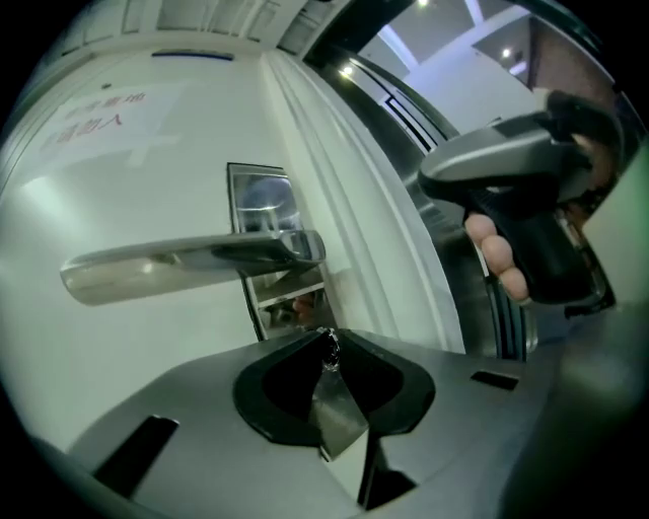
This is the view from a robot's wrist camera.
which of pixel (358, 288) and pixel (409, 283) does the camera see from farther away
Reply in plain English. My answer is pixel (409, 283).
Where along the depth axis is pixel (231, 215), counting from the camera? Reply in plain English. It's about 120 millimeters away.
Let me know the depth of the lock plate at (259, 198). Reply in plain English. Around 135 millimeters.
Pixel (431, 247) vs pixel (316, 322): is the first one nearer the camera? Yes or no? no
